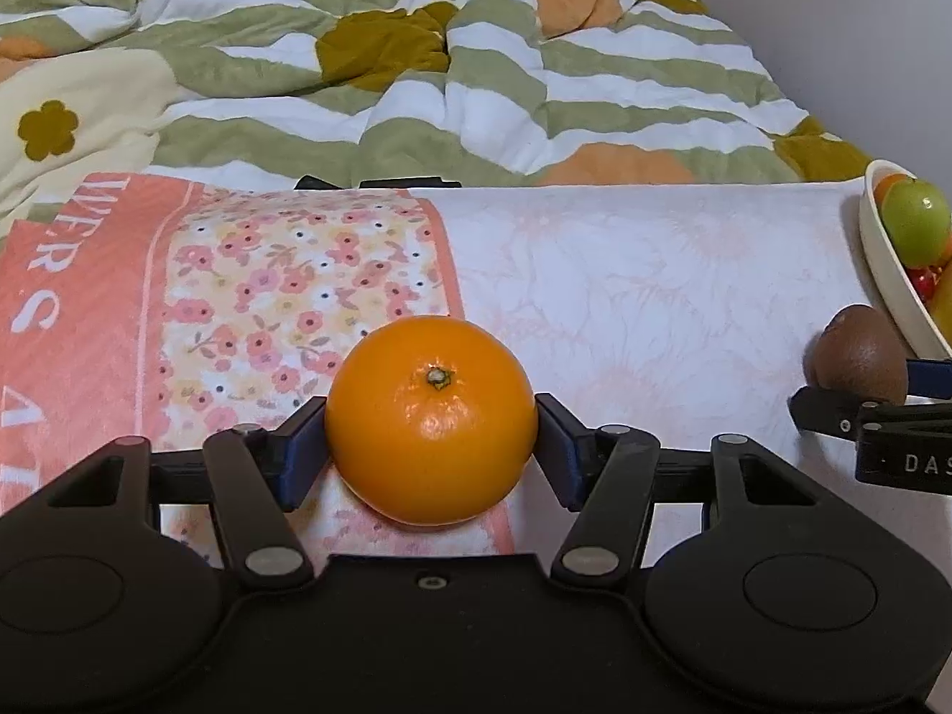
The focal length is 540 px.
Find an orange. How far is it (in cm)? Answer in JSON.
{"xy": [430, 420], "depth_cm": 12.1}
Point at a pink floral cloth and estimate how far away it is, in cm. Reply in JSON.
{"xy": [614, 288], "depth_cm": 21.7}
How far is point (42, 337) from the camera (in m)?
0.15
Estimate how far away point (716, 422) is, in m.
0.19
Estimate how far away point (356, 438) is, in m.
0.13
